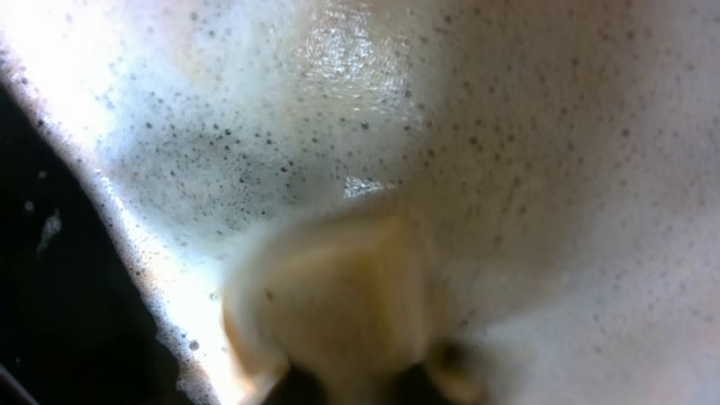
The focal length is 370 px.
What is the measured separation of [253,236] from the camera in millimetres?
86

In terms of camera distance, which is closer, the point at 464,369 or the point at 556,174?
the point at 556,174

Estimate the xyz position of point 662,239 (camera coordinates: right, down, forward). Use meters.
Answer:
(0.060, 0.007, 0.071)

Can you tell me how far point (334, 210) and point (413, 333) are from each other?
0.034 m

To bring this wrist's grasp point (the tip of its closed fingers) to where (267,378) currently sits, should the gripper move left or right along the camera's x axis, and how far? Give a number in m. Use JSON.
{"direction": "left", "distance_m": 0.023}

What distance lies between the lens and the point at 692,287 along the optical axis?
0.243ft

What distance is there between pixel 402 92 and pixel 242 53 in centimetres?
3.1

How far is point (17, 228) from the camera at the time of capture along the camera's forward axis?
0.256 feet

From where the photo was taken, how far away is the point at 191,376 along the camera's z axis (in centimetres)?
10.8

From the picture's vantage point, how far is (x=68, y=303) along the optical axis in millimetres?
84

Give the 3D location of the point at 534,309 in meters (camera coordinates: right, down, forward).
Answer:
(0.041, 0.025, 0.083)

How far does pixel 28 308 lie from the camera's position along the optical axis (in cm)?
7.7

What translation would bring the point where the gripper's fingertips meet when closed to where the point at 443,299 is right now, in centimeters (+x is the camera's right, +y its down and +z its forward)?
(2.1, -1.2, -0.9)

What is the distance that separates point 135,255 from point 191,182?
0.031m

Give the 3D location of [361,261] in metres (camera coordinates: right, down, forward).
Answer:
(0.001, 0.013, 0.080)

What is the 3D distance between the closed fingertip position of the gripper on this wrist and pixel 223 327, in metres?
0.037

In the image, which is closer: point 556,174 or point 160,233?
point 556,174

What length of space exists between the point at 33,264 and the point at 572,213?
114 mm

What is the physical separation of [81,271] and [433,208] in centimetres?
8.4

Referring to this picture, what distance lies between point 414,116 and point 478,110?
0.46 inches

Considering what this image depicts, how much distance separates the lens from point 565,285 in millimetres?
79

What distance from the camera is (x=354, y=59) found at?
6.6cm

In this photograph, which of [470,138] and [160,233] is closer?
[470,138]

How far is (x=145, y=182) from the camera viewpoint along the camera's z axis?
0.086 metres
